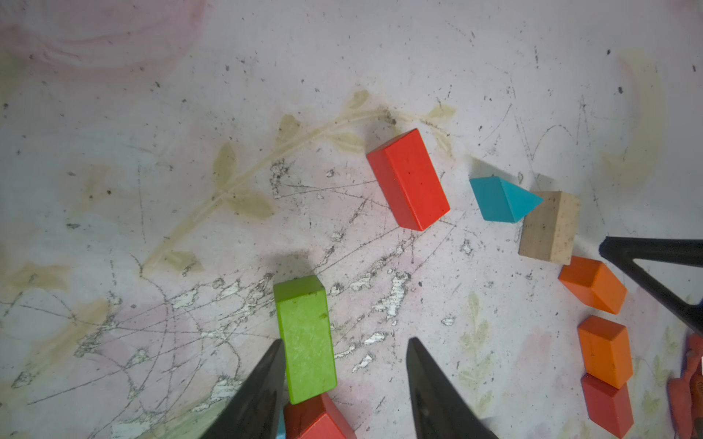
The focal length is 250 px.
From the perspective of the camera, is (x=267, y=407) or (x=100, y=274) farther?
(x=100, y=274)

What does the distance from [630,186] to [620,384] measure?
0.218 metres

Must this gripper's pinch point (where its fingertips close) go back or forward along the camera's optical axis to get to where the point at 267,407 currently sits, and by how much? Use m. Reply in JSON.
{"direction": "back", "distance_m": 0.022}

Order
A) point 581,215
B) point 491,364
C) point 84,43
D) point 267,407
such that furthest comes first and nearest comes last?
point 581,215, point 491,364, point 84,43, point 267,407

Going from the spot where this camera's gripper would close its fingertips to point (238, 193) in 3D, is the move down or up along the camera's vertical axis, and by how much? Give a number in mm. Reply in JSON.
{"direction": "up", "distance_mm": 63}

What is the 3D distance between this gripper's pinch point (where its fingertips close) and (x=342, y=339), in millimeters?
98

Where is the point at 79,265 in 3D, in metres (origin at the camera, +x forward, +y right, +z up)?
(0.131, -0.143, -0.025)

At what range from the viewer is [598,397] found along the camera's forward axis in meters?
0.281

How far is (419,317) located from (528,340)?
14.6 cm

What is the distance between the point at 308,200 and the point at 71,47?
0.142m

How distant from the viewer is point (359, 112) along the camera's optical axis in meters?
0.181

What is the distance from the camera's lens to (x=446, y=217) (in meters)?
0.213

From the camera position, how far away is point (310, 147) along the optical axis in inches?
6.69

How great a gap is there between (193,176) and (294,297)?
0.296 ft

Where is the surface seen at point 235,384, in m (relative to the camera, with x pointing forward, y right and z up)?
(0.162, -0.073, -0.104)

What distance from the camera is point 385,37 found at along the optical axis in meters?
0.184

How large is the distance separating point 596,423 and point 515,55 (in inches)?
15.99

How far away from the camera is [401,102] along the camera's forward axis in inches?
7.56

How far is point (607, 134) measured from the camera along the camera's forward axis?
28.5 cm

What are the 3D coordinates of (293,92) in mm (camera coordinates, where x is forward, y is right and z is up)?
(164, -36, 76)

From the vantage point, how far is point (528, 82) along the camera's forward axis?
238 mm

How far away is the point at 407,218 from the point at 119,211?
0.173 metres

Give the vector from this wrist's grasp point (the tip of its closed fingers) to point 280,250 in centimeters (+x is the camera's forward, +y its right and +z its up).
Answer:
(7.2, -4.5, 2.8)

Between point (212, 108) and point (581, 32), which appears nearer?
point (212, 108)

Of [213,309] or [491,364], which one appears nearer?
[213,309]

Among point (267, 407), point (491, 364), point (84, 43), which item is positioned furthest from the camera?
point (491, 364)

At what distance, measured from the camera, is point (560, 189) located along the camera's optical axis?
262 mm
